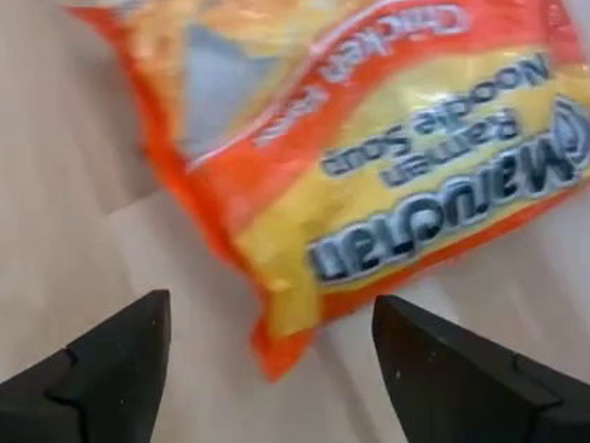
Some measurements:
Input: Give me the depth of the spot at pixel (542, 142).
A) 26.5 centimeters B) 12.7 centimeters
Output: B
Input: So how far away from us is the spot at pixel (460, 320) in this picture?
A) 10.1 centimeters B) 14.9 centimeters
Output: B
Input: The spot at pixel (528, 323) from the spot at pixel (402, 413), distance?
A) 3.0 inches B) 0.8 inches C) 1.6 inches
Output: A
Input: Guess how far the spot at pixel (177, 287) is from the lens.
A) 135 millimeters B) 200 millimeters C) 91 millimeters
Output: A
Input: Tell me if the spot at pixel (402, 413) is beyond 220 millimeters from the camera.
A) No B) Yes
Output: A
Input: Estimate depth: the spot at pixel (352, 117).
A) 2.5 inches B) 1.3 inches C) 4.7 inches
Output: C
